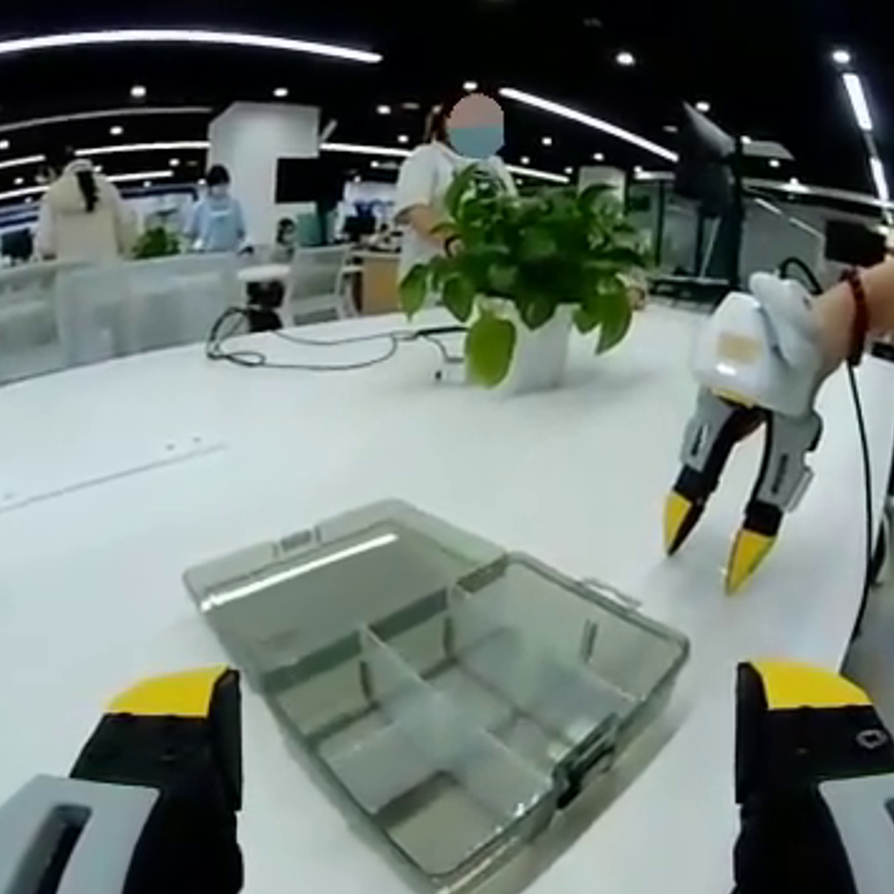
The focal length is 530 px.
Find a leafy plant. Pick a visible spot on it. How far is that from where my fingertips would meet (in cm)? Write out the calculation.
Where the fingertips would meet: pixel (499, 687), depth ≈ 11.6 cm
Leafy plant: pixel (525, 258), depth ≈ 66.0 cm
Forward = object depth - fingertip depth = 66.0 - 11.6 = 54.4 cm
Right of the fingertips ≈ 4.9 cm
Down from the fingertips ≈ -29.3 cm
Distance = √(forward² + right² + down²) = √(54.4² + 4.9² + (-29.3)²) = 62.0 cm
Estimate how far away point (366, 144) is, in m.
5.414
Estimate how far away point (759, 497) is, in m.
0.311
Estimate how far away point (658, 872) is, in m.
0.152
